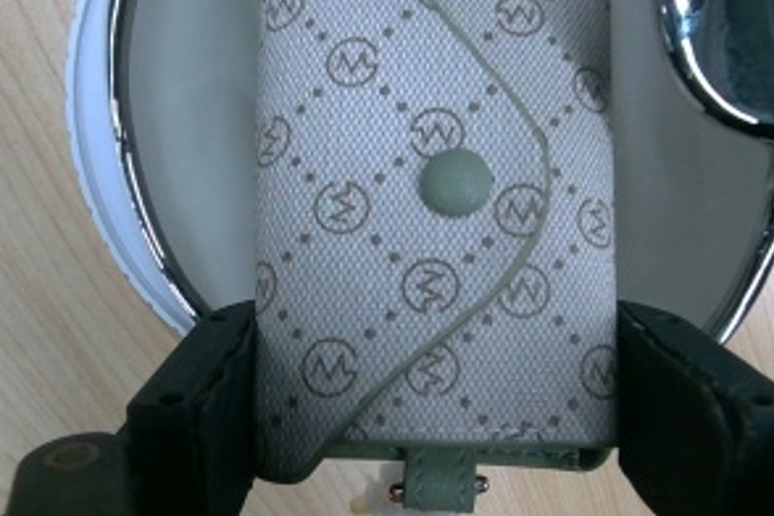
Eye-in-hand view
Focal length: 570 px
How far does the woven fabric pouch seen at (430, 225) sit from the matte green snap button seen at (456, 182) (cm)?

About 0.7 cm apart.

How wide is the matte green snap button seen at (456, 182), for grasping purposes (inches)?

Maybe 0.4 in.

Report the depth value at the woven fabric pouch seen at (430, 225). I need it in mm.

It's 82 mm away.

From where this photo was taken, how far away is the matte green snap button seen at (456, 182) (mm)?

Somewhere near 82 mm.

